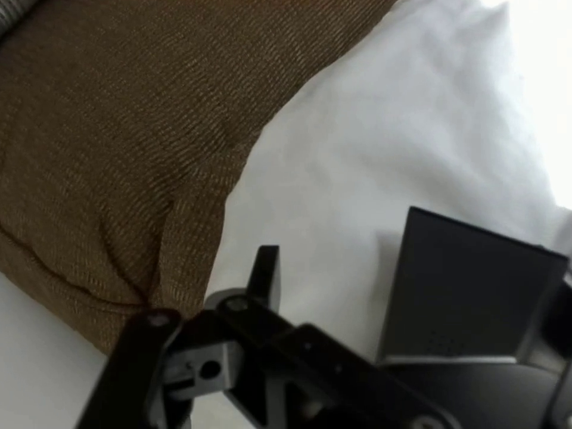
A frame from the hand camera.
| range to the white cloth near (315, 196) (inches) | 7 |
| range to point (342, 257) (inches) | 7 |
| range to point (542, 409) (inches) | 3 |
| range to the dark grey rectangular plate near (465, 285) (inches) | 5 |
